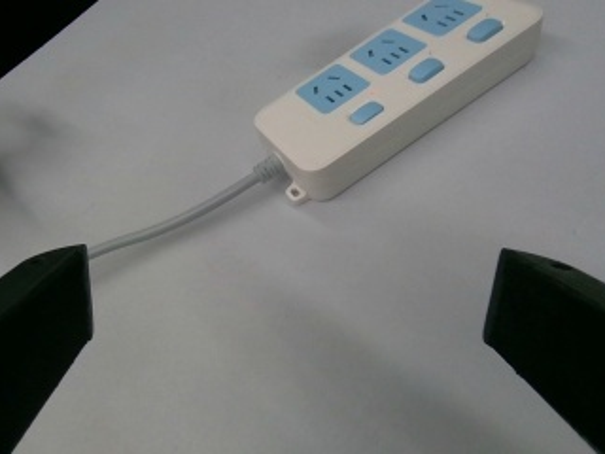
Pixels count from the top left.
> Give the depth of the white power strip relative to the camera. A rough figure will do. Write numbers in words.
nine inches
